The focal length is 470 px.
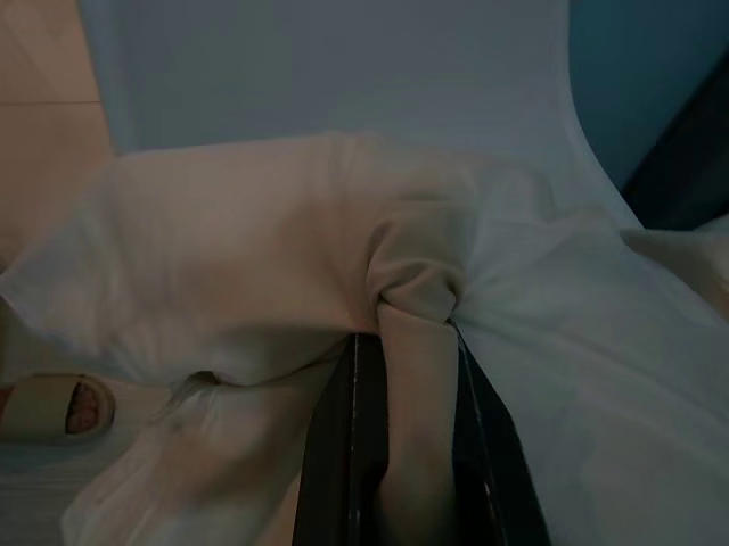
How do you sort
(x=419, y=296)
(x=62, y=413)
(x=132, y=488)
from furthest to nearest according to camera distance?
(x=62, y=413) > (x=132, y=488) > (x=419, y=296)

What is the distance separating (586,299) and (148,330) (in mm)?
119

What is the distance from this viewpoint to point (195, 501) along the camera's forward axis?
10.2cm

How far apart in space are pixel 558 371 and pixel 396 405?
63 mm

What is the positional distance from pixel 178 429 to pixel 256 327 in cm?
3.5

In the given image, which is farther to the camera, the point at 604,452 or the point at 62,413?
the point at 62,413

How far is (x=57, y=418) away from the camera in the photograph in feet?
2.13

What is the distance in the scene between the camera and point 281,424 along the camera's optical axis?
0.10 meters

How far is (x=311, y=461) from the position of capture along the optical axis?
0.07 meters

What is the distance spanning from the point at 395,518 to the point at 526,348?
6.8 cm

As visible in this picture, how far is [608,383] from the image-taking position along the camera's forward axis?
0.11 meters

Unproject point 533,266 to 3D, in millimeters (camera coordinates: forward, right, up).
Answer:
(131, 47, 1)

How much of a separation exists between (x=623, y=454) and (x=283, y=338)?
79 mm

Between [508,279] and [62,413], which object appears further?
[62,413]

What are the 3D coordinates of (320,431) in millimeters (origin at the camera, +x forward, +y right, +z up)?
(72, -7, -25)

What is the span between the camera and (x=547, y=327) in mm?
123

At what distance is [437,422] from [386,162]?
0.07m

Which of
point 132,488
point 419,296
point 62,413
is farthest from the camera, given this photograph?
point 62,413

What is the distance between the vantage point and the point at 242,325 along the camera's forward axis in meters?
0.11

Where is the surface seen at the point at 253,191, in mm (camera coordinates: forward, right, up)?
(121, -30, 21)

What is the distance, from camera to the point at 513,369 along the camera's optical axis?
113 millimetres

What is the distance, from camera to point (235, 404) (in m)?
0.11

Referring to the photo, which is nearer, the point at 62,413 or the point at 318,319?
the point at 318,319
